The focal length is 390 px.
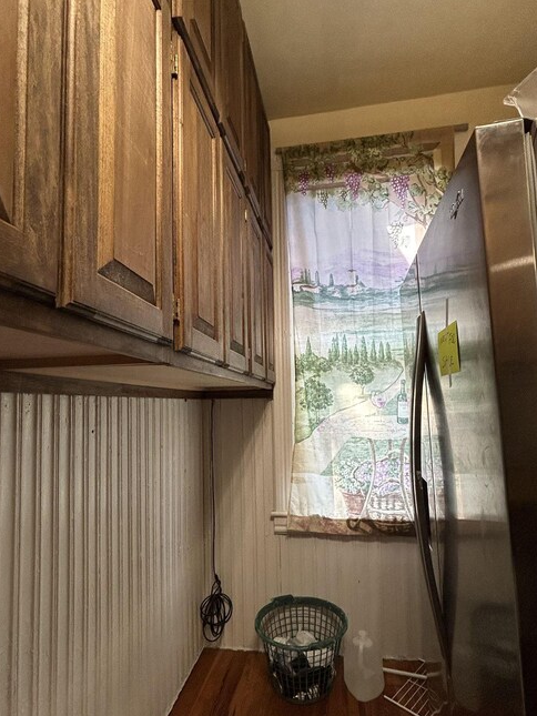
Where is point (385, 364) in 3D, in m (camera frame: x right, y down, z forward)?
(0.54, 0.04, 1.78)

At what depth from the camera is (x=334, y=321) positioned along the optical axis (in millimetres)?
1859

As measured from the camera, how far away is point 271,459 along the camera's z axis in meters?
1.88

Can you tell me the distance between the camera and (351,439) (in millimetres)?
1773

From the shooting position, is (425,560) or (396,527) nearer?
(425,560)

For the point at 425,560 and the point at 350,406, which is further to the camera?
the point at 350,406

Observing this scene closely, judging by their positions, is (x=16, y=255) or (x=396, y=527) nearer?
(x=16, y=255)

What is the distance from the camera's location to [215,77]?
3.58ft

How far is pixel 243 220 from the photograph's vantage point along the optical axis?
4.40 feet

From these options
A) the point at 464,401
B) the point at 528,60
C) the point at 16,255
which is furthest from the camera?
the point at 528,60

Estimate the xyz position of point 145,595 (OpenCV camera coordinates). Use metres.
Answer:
(-0.41, 0.81, 1.27)

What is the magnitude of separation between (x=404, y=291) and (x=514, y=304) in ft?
3.19

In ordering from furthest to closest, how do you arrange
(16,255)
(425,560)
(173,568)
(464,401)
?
(173,568)
(425,560)
(464,401)
(16,255)

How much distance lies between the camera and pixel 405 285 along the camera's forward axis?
1563 millimetres

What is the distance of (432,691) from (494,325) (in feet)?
4.47

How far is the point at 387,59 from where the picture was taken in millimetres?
1747

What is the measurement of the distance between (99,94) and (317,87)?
1.70m

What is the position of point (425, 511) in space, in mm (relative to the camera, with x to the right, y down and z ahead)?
(456, 448, 1095)

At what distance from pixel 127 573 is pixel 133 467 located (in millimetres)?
321

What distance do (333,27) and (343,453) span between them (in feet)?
5.72

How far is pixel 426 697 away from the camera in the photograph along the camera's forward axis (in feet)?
4.73

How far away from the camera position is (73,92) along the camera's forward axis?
1.54 feet

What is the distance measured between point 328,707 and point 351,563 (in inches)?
21.1
